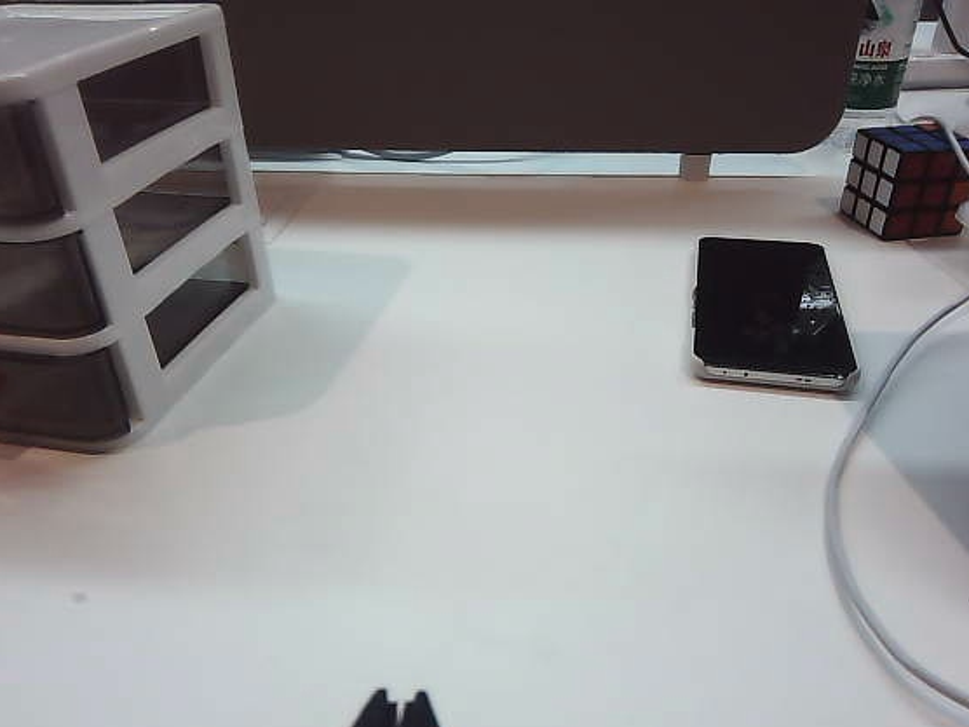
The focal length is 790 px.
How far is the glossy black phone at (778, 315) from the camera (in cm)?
40.8
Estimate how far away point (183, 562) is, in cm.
30.3
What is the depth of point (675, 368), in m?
0.407
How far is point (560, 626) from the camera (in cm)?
27.4
